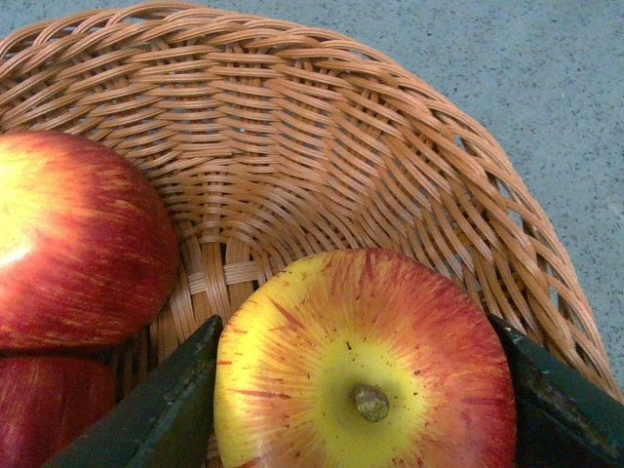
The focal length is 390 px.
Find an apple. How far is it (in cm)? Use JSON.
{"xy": [367, 331], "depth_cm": 7.7}
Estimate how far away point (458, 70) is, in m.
0.228
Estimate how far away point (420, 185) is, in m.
0.146
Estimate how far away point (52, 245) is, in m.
0.100
